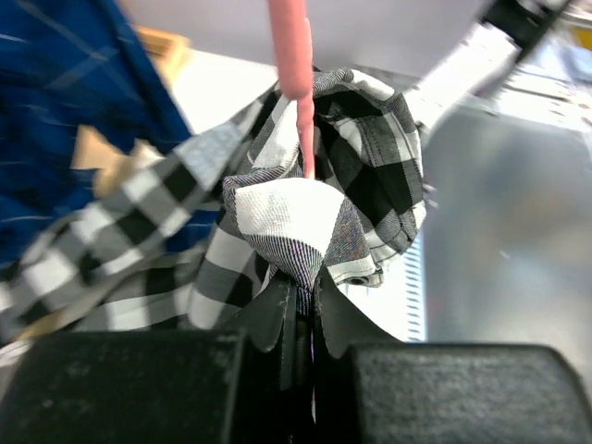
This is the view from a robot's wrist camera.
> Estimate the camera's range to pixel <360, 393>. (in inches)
About 1.2in from the camera.
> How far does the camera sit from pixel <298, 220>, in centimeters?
Around 11.3cm.
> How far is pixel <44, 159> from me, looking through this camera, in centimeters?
That's 44.8cm.
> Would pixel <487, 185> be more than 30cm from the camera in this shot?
yes
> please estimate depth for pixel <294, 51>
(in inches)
3.7in, roughly.
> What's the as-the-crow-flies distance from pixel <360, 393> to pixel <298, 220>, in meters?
It comes to 0.084m.
